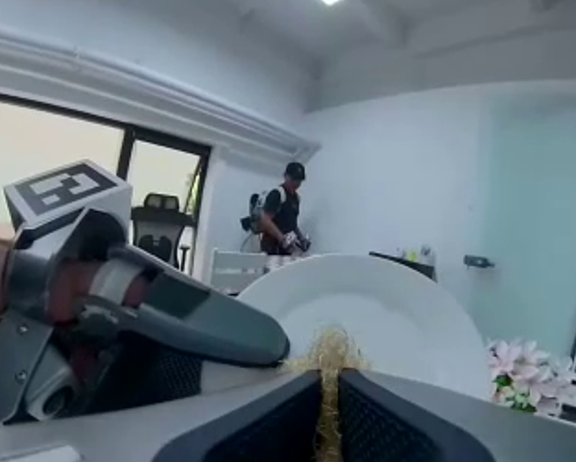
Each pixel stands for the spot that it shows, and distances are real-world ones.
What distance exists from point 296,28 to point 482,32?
83.19 inches

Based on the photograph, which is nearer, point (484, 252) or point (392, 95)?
point (484, 252)

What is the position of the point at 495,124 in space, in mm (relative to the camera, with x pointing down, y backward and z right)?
(-866, -1745, 1616)

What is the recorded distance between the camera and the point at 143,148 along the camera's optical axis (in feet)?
9.19

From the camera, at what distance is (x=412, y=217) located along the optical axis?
227.2 centimetres

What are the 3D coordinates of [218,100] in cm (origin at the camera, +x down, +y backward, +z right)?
(-121.3, -249.5, -67.4)

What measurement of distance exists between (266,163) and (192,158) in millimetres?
882

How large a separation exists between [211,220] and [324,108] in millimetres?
1947

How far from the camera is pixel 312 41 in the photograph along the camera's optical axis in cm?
314.3

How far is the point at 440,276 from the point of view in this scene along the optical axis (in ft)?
6.66

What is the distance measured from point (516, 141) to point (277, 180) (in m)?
2.68

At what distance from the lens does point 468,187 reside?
6.239ft

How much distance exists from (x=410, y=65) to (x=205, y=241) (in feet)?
9.51

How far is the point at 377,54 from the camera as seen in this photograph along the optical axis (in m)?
2.80

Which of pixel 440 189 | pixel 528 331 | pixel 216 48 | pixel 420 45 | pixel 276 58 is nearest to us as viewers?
pixel 528 331

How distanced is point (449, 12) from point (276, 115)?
2291mm

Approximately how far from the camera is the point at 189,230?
10.459ft

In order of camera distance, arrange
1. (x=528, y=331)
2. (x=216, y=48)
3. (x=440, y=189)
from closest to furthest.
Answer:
1. (x=528, y=331)
2. (x=440, y=189)
3. (x=216, y=48)

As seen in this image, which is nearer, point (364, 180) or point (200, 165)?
point (364, 180)

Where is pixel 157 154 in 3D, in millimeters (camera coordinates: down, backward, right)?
(-820, -2907, -1423)

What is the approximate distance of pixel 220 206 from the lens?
10.323 ft

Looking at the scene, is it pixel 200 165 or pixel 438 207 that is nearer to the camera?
pixel 438 207

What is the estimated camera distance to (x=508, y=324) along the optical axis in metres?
1.56
